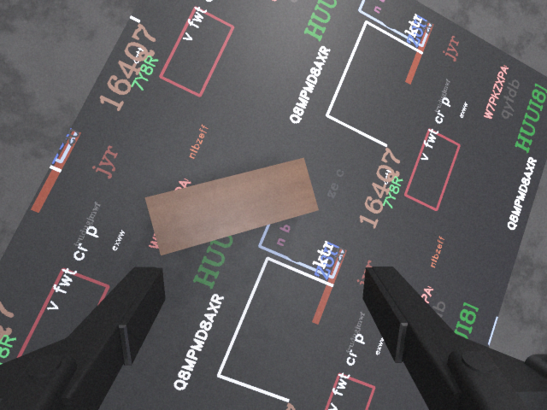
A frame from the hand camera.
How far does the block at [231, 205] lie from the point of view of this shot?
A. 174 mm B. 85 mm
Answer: A
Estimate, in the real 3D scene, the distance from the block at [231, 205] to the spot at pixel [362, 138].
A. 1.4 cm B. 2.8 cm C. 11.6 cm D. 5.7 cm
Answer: C
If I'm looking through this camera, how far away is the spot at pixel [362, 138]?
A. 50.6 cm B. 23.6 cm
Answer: B
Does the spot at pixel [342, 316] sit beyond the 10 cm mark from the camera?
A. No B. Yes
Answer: B
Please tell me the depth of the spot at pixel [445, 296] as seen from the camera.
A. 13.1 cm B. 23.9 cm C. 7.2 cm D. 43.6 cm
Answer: B
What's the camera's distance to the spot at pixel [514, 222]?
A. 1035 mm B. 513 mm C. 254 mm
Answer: C
